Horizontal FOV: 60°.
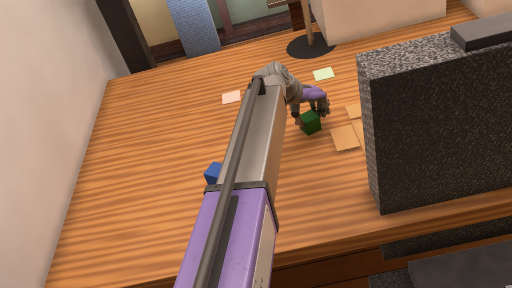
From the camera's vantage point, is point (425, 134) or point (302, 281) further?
point (302, 281)

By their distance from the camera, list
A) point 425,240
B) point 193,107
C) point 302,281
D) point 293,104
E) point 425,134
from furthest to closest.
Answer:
point 302,281, point 193,107, point 293,104, point 425,240, point 425,134

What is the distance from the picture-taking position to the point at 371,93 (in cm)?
74.7

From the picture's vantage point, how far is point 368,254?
68.72 inches

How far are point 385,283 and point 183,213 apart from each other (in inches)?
19.65

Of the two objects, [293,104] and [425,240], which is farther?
[293,104]

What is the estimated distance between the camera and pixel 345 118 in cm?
121.8

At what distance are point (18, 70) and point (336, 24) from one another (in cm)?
95.4

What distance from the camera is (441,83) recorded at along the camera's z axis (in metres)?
0.747

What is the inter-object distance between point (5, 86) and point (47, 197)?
28.7 cm

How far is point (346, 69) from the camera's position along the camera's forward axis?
1.393 m

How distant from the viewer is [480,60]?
72.5cm

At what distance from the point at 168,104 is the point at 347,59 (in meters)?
0.603

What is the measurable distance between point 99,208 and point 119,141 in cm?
27.6

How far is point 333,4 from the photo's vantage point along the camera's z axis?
4.676 feet

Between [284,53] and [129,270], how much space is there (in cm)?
90.1

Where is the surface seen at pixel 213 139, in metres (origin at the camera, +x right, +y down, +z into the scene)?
(-0.122, -0.013, 1.285)

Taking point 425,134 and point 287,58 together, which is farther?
point 287,58

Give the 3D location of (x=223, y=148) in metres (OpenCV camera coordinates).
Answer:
(-0.091, 0.013, 1.244)

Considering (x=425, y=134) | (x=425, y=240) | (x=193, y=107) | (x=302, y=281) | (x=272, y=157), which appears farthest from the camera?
(x=302, y=281)

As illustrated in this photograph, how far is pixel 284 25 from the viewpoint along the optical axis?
330.5 centimetres

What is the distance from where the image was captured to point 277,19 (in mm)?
3347

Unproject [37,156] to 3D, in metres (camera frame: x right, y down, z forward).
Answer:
(-0.550, 0.031, 1.123)
